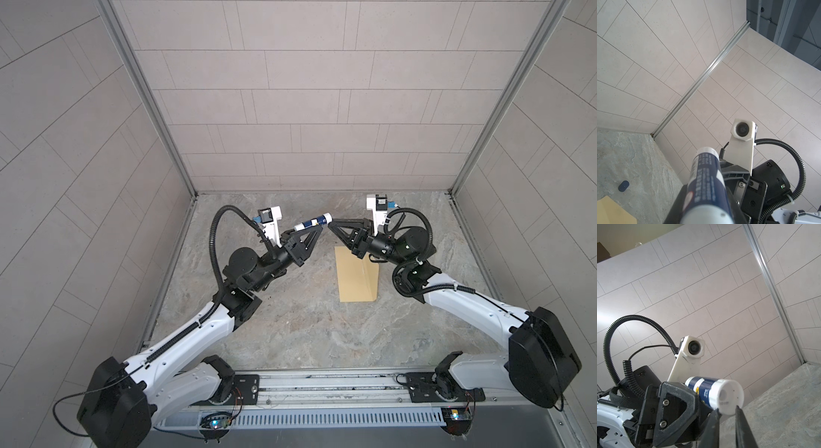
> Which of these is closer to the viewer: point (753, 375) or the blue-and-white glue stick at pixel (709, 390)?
The blue-and-white glue stick at pixel (709, 390).
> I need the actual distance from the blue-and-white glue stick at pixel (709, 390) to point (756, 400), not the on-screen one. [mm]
641 mm.
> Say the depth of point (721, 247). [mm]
727 mm.
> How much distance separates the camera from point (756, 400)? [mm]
626 mm.
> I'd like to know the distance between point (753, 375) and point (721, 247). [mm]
708 mm.
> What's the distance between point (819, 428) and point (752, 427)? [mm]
249 mm.
